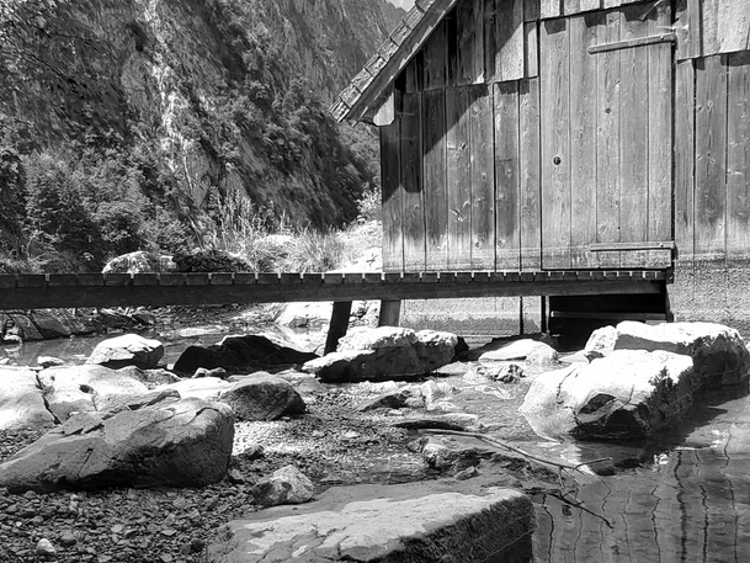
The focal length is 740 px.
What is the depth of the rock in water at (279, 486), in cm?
332.4
